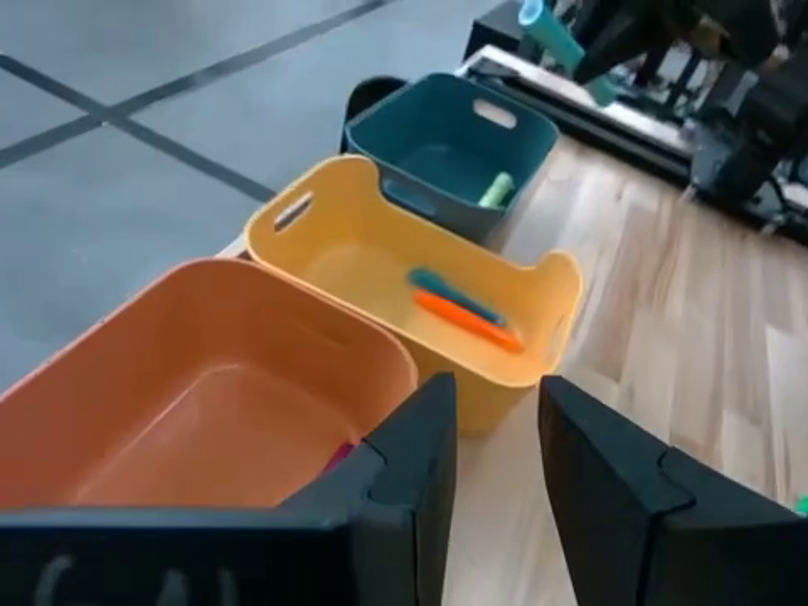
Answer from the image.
how far sideways is the orange bin at x=194, y=409 from the tool tip
Use cm.
=> Left 16.4 cm.
How far ahead along the tool axis is the orange bin at x=194, y=409 from the TCP (cm)?
=> Approx. 18.0 cm.
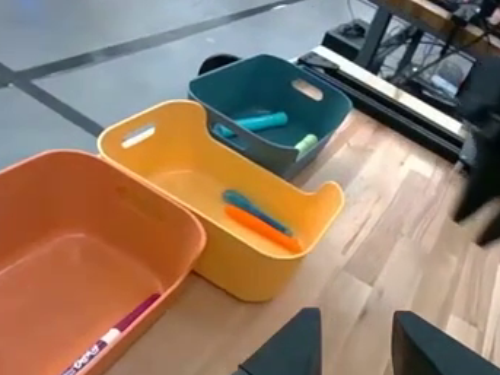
how far sideways is the orange bin at x=3, y=275 from the tool tip
Use cm.
=> Left 25.2 cm.
How far ahead along the tool axis is the orange bin at x=3, y=275 from the TCP (cm)?
=> Approx. 23.0 cm.
